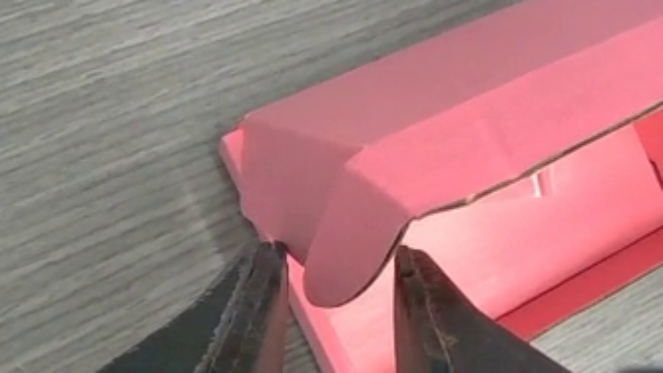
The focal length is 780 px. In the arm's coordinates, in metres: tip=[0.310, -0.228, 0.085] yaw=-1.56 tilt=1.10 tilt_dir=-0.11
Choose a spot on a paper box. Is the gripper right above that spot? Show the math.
Paper box: at (528, 146)
Spot straight below the gripper: (338, 265)
Gap right in the picture: about 0.017 m
Gap up in the picture: about 0.013 m
Picture right, in the arm's axes = (cos(yaw), sin(yaw)) = (cos(-1.56), sin(-1.56)) = (0.011, -1.000)
Picture up, in the arm's axes = (-sin(yaw), cos(yaw)) = (1.000, 0.011)
Move = gap right * picture right + gap up * picture up = 0.017 * (0.011, -1.000) + 0.013 * (1.000, 0.011) = (0.013, -0.017) m
New position = tip + move = (0.310, -0.228) + (0.013, -0.017) = (0.323, -0.245) m
Distance to move = sqrt(0.013^2 + (-0.017)^2) = 0.021 m
Lined up (within 0.02 m)? 0.021 >= 0.02, so no
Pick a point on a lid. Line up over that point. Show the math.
Lid: at (437, 124)
Spot straight below the gripper: (338, 265)
Gap right in the picture: about 0.006 m
Gap up in the picture: about 0.018 m
Picture right, in the arm's axes = (cos(yaw), sin(yaw)) = (cos(-1.56), sin(-1.56)) = (0.011, -1.000)
Picture up, in the arm's axes = (-sin(yaw), cos(yaw)) = (1.000, 0.011)
Move = gap right * picture right + gap up * picture up = 0.006 * (0.011, -1.000) + 0.018 * (1.000, 0.011) = (0.018, -0.006) m
New position = tip + move = (0.310, -0.228) + (0.018, -0.006) = (0.328, -0.234) m
Distance to move = sqrt(0.018^2 + (-0.006)^2) = 0.019 m
Lined up before moving (within 0.02 m)? 0.019 < 0.02, so yes
